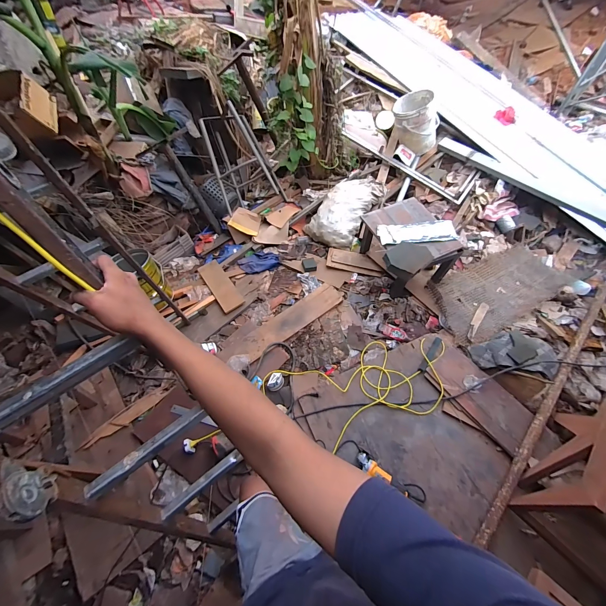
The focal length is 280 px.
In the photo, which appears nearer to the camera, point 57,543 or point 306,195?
point 57,543

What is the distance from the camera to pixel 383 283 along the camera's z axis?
195.9cm

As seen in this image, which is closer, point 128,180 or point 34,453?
point 34,453

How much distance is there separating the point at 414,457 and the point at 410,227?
129.3 centimetres

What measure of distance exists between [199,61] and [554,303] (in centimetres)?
302.7

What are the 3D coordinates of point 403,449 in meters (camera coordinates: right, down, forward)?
(0.500, 0.733, 1.401)

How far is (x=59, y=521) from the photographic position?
1303 mm

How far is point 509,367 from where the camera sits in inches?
60.08

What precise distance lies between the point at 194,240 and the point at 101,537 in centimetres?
182.4

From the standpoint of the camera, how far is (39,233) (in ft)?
1.051

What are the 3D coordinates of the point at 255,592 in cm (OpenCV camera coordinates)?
(-9.0, 54.6, 52.8)

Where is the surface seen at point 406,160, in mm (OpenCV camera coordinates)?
(872, -1204, 2371)

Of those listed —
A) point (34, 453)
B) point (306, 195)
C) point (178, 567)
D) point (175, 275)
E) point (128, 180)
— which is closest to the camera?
point (178, 567)

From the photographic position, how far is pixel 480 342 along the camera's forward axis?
1670 mm

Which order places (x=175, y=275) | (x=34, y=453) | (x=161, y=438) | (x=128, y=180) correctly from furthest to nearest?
(x=175, y=275), (x=128, y=180), (x=34, y=453), (x=161, y=438)

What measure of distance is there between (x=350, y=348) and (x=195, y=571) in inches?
49.51

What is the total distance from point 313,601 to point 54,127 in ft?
8.921

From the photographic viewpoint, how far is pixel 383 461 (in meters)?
1.376

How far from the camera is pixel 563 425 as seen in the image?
4.510 feet

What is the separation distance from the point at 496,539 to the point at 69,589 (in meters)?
1.826

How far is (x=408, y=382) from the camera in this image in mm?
1566

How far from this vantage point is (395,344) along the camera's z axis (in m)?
1.705
